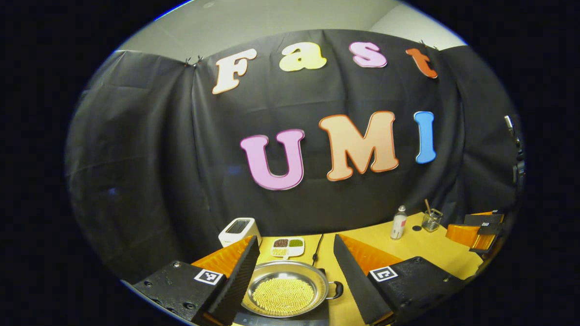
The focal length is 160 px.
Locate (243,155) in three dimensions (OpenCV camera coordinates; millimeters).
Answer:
(-218, -41, 701)

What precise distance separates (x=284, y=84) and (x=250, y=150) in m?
0.365

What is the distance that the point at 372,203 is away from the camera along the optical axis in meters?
0.630

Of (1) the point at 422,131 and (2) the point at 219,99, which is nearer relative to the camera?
(1) the point at 422,131

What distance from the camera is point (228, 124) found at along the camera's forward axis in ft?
2.254

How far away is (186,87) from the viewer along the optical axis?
68.0 cm

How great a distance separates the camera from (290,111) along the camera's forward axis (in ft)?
2.001

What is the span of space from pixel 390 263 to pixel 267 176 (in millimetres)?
649

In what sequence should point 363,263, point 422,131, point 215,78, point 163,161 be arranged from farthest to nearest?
point 215,78 → point 163,161 → point 422,131 → point 363,263

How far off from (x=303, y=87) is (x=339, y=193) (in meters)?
0.537

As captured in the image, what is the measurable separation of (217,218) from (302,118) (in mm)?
737

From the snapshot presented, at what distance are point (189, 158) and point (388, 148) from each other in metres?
0.967

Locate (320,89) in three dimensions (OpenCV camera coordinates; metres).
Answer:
(0.124, -0.345, 0.568)

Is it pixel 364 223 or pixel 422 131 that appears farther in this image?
pixel 364 223

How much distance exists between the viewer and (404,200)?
59.8 cm

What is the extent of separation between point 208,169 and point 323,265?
29.36 inches

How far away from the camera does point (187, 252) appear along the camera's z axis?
0.594 meters

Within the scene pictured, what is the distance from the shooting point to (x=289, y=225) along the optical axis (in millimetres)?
727

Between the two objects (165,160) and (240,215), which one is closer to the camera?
(165,160)

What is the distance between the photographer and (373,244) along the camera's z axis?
0.521 m

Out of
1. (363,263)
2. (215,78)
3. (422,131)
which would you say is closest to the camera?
(363,263)

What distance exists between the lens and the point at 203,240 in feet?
2.339

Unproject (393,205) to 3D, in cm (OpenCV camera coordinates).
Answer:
(50.7, 23.0, 61.3)
